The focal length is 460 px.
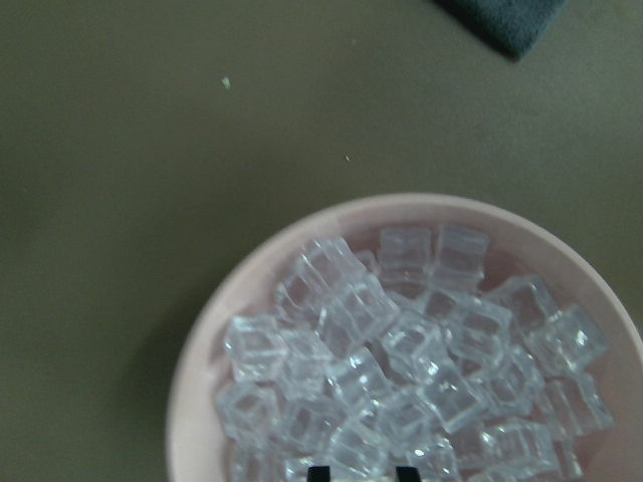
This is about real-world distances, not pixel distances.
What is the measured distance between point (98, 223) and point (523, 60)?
0.892 feet

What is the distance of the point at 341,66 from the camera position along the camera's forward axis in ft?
0.906

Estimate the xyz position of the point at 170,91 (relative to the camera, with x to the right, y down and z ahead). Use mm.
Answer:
(-90, -88, 275)

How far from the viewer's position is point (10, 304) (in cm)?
27.8

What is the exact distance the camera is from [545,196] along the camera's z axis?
0.920 feet

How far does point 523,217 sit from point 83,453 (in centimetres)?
30.4

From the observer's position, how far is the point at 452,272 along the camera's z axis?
21.9cm

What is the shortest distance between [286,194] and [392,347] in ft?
0.370

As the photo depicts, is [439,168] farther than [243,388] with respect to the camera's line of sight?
Yes

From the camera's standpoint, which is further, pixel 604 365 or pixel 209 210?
pixel 209 210

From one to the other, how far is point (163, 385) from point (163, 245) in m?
0.085

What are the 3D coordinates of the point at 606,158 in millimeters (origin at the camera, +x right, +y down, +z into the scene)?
(171, -49, 280)

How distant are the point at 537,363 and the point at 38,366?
27.9 centimetres

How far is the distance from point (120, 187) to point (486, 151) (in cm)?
22.0

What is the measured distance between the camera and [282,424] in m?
0.227

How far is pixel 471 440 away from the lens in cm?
22.2

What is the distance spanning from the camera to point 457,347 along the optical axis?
8.53 inches

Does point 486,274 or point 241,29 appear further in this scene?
point 241,29

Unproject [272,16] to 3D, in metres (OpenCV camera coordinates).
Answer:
(-0.029, -0.132, 0.274)

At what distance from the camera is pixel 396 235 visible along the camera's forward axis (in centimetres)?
22.5

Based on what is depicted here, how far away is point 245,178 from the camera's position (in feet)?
0.911
